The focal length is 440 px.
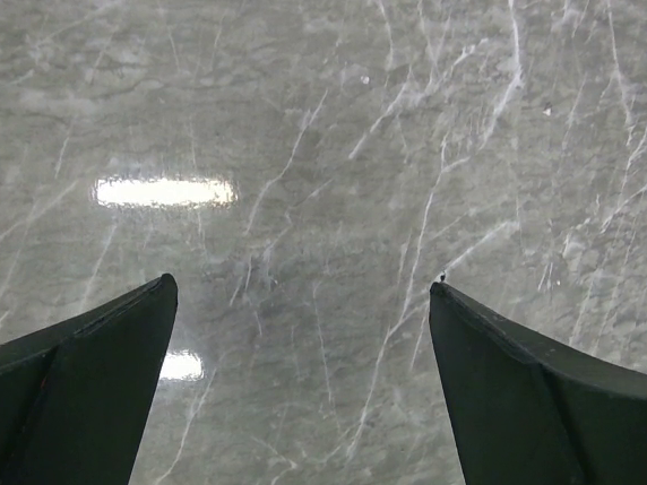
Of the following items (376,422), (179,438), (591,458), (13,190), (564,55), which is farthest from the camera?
(564,55)

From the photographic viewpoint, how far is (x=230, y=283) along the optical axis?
1.114 ft

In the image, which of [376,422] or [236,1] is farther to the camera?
[376,422]

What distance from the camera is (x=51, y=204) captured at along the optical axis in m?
0.308

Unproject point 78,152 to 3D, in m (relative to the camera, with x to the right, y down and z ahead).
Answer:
(-0.175, -0.065, 0.311)

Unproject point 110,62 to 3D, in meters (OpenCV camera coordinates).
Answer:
(-0.154, -0.130, 0.315)

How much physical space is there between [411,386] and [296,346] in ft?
0.350

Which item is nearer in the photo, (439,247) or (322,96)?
(322,96)

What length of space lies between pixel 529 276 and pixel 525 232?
0.133 ft

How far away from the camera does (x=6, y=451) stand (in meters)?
0.071

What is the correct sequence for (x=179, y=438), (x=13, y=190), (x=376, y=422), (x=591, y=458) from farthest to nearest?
(x=376, y=422) > (x=179, y=438) > (x=13, y=190) > (x=591, y=458)

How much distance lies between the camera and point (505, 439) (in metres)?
0.091

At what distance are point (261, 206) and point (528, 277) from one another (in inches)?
9.84

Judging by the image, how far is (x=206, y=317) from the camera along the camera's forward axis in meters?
0.336

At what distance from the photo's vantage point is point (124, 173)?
319 mm

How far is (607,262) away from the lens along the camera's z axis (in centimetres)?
42.5

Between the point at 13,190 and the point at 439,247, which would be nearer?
the point at 13,190

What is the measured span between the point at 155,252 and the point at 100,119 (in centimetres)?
10.4

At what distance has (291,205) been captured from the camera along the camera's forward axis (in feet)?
1.147

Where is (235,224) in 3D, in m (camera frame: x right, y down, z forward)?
(-0.067, -0.014, 0.340)

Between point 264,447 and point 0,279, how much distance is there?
22.8cm

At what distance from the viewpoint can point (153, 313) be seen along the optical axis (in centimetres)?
13.0

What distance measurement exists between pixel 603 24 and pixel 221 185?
391mm
